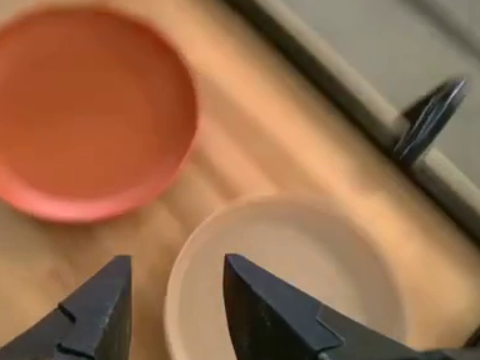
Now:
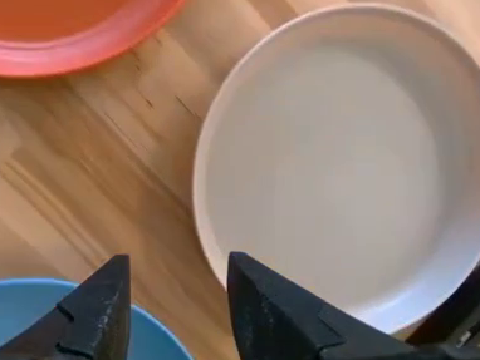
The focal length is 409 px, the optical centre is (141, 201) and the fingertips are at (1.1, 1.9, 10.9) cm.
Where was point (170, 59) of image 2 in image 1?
[158, 221]
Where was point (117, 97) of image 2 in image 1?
[122, 242]
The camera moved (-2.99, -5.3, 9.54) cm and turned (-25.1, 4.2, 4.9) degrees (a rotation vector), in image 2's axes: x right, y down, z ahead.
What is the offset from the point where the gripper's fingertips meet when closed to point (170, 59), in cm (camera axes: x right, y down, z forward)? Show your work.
Same point in image 1: (158, 221)
Lens distortion: small
With the camera's turn undone = (158, 221) rotated by (25.1, -4.2, -4.9) degrees = (121, 33)
Shift in x = 121 − 170 = -49 px
Pixels from centre = 121 − 141 = -20 px
Depth = (focal length × move right − pixels from centre × move ahead) ÷ shift = (409 × (-2.99) − (-20) × 9.54) ÷ (-49) = (-1222.91 − (-190.8)) ÷ (-49) = -1032.11 ÷ (-49) = 21.1 cm
Right of the camera = (x − centre x) × depth ÷ focal length = (170 − 141) × 21.1 ÷ 409 = 1.5 cm
Down from the camera = (y − centre y) × depth ÷ focal length = (59 − 201) × 21.1 ÷ 409 = -7.3 cm
Offset = (right, down, depth) − fingertips = (1.5, -7.3, 21.1) − (1.1, 1.9, 10.9) = (0.4, -9.2, 10.2) cm
Is that point where the fingertips would close? no
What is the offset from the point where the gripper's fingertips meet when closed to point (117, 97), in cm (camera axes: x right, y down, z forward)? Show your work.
Same point in image 1: (122, 242)
Lens distortion: small
With the camera's turn undone = (122, 242) rotated by (25.1, -4.2, -4.9) degrees = (85, 60)
Shift in y = 60 − 97 = -37 px
Pixels from centre = 60 − 201 = -141 px
Depth = (focal length × move down − pixels from centre × move ahead) ÷ shift = (409 × (-5.3) − (-141) × 9.54) ÷ (-37) = (-2167.7 − (-1345.14)) ÷ (-37) = -822.56 ÷ (-37) = 22.2 cm
Right of the camera = (x − centre x) × depth ÷ focal length = (117 − 141) × 22.2 ÷ 409 = -1.3 cm
Down from the camera = (y − centre y) × depth ÷ focal length = (97 − 201) × 22.2 ÷ 409 = -5.6 cm
Offset = (right, down, depth) − fingertips = (-1.3, -5.6, 22.2) − (1.1, 1.9, 10.9) = (-2.4, -7.5, 11.3) cm
Is that point where the fingertips would close? no
